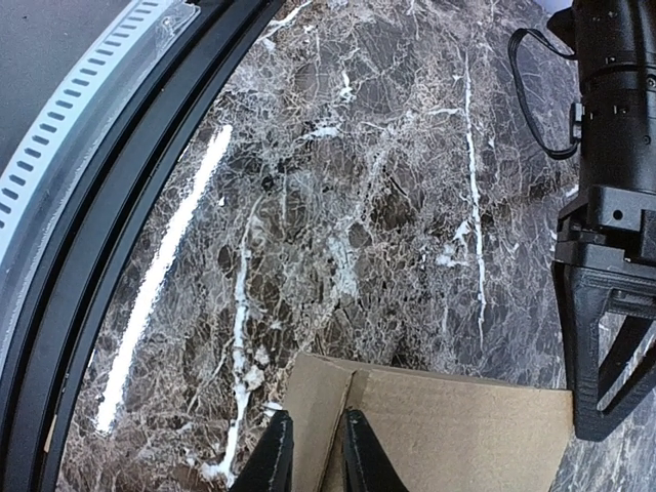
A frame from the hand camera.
**Question:** Who's farther from the camera here, the surface at (569, 206) or the surface at (422, 19)?
**Answer:** surface at (422, 19)

**Question:** Given the surface at (571, 91) and the surface at (510, 256), return the one farther from the camera.
**Answer:** surface at (571, 91)

**Question:** camera to the surface at (349, 243) distance pls
In millimetres, please.
**Answer:** 224

**Question:** What's the 3D distance the surface at (24, 191) to the surface at (569, 206)? In millimetres, please.
**Answer:** 321

**Question:** What's the 3D distance the surface at (571, 91) to the surface at (139, 476)? In millimetres, please.
**Answer:** 576

